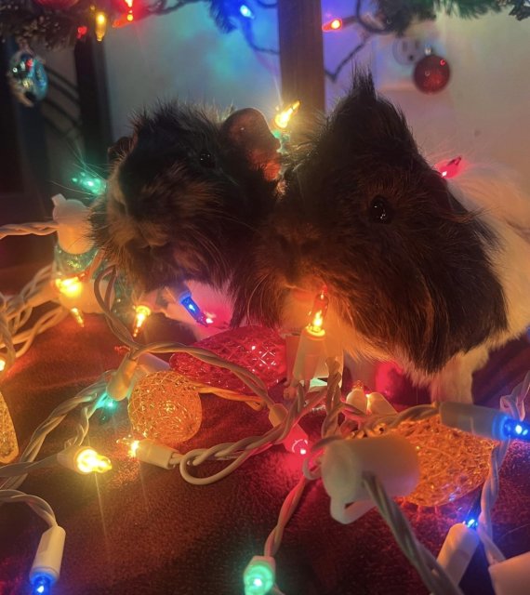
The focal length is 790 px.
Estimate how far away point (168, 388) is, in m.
0.343
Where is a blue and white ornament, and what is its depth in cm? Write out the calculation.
Position in the image: (27, 77)
Endpoints: (21, 49), (33, 106)
Apparent size = sqrt((33 - 21)^2 + (106 - 49)^2) = 58 px
True size ≈ 4.3 cm
Distance from the camera = focal length * true size / apparent size = 790 * 4.3 / 58 = 58.6 cm
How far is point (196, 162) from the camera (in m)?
0.375
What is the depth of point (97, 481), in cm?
35.1
